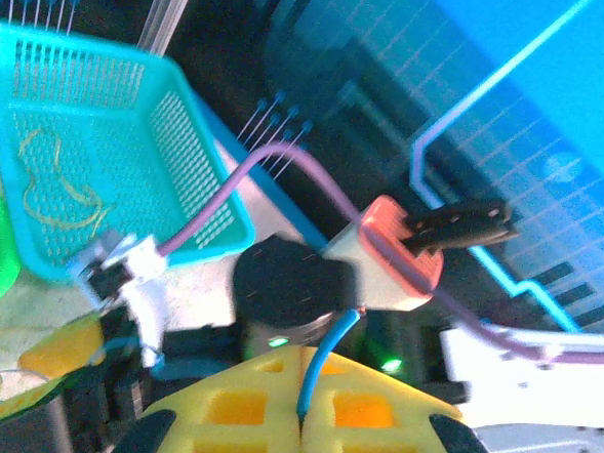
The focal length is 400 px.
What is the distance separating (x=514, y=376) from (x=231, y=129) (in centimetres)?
67.9

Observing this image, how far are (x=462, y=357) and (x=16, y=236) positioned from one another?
374mm

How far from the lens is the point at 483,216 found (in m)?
0.495

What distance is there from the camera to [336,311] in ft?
0.634

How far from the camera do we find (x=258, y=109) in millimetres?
744

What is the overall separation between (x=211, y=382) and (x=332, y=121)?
64.7 cm

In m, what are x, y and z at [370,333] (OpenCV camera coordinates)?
(0.045, 0.071, 0.266)

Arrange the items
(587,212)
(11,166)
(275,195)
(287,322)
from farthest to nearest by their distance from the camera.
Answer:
(275,195) → (587,212) → (11,166) → (287,322)

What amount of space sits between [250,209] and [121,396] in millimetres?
509

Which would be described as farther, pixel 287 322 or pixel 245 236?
pixel 245 236

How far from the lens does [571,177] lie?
21.43 inches

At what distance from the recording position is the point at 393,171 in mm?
665

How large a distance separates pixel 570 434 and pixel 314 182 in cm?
53.5

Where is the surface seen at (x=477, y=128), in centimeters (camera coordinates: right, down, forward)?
(25.3, -14.2, 57.7)

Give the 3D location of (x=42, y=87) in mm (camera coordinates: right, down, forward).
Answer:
(-359, -192, 538)

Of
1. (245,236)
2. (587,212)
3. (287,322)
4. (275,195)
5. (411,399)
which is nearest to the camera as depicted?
(411,399)

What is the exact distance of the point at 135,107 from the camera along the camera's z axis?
0.639 metres

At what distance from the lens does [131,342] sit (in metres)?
0.236

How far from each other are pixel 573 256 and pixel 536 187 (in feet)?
0.391

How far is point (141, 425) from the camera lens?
6.0 cm

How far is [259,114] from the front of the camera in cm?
74.8

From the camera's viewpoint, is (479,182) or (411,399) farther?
(479,182)

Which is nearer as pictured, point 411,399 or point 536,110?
point 411,399
